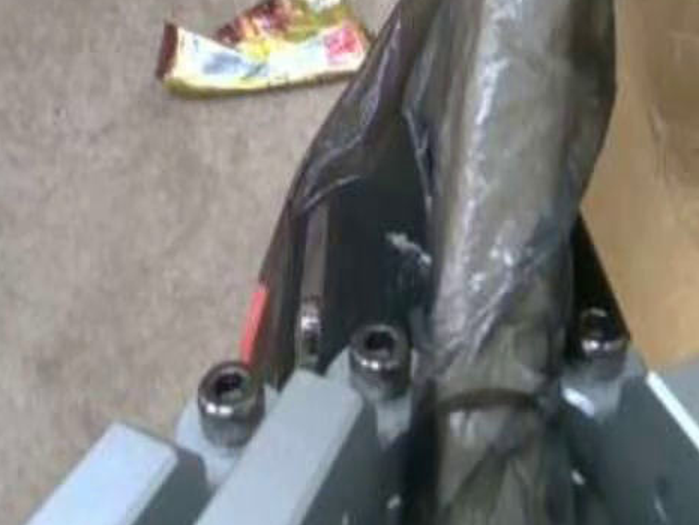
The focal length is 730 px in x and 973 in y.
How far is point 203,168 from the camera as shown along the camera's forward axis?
641 mm

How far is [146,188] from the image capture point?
2.095 ft

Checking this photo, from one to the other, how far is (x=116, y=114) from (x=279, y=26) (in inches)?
6.45

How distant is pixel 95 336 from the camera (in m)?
0.583

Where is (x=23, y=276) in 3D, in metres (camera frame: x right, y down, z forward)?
(-0.270, 0.009, 0.611)

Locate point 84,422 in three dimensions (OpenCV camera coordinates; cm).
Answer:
(-19.6, 8.8, 55.3)

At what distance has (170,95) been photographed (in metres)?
0.680

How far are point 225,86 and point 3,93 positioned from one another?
22.6 cm

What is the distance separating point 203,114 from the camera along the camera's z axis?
2.190 feet

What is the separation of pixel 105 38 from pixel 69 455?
0.326 m

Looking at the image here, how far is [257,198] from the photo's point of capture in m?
0.623

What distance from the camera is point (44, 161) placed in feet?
2.168

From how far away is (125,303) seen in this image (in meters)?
0.593

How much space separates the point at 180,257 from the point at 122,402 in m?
0.100

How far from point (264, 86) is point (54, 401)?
0.868 feet

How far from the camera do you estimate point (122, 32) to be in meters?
0.721

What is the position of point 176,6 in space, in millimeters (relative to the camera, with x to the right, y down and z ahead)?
(-175, -193, 729)

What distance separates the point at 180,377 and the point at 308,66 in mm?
238
